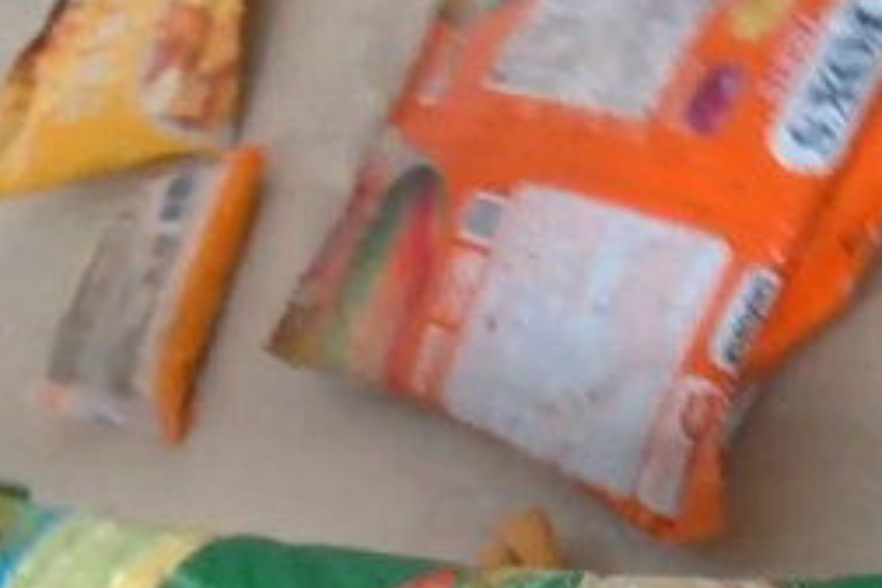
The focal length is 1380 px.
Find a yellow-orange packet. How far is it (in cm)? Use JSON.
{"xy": [145, 33], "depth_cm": 51.7}
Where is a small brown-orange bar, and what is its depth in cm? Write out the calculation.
Position in the image: (162, 285)
Endpoints: (109, 420), (192, 160)
Size in the image = sqrt((192 - 109)^2 + (420 - 160)^2) = 273 px
True size: about 9.2 cm
Distance = focal length * true size / size in the image = 1380 * 9.2 / 273 = 46.5 cm
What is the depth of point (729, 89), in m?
0.295
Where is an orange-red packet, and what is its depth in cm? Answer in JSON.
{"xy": [635, 208], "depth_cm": 30.1}
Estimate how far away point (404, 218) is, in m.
0.350
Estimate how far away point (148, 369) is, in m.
0.442
